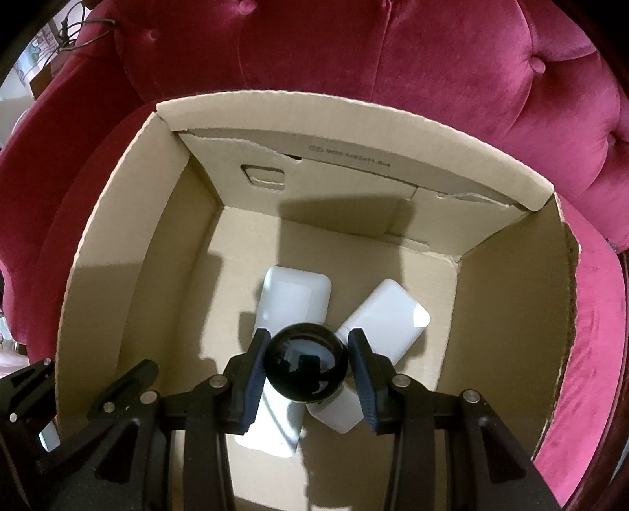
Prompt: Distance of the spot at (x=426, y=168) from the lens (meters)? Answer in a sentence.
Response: Looking through the camera, the spot at (x=426, y=168) is about 0.09 m away.

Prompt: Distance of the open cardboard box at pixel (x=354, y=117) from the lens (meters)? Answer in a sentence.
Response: Looking through the camera, the open cardboard box at pixel (x=354, y=117) is about 0.08 m away.

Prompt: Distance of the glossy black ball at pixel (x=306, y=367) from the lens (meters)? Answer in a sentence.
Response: Looking through the camera, the glossy black ball at pixel (x=306, y=367) is about 0.10 m away.

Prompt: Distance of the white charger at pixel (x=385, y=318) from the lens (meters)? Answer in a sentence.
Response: Looking through the camera, the white charger at pixel (x=385, y=318) is about 0.14 m away.

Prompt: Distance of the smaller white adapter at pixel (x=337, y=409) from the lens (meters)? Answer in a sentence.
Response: Looking through the camera, the smaller white adapter at pixel (x=337, y=409) is about 0.13 m away.

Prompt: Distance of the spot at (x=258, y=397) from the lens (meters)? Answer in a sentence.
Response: Looking through the camera, the spot at (x=258, y=397) is about 0.09 m away.

